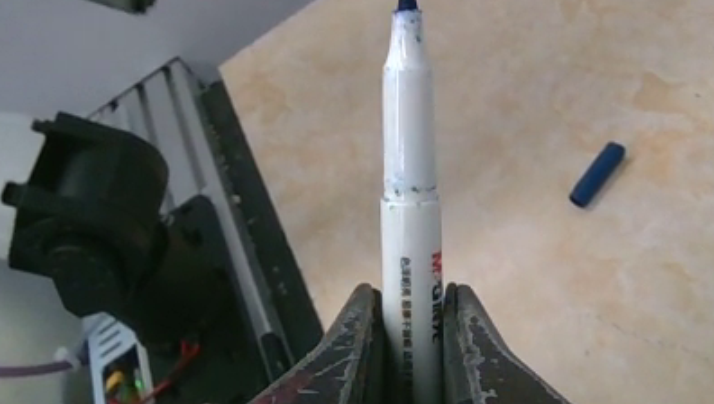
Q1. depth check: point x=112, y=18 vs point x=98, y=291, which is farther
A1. point x=112, y=18

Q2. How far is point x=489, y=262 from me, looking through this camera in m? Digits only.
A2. 0.437

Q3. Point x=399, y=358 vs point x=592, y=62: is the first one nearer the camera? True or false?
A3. True

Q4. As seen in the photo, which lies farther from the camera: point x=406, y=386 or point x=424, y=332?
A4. point x=424, y=332

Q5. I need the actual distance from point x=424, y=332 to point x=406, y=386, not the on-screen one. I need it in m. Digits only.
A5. 0.026

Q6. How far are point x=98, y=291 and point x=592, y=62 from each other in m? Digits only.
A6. 0.327

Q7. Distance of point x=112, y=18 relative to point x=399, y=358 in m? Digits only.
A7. 0.678

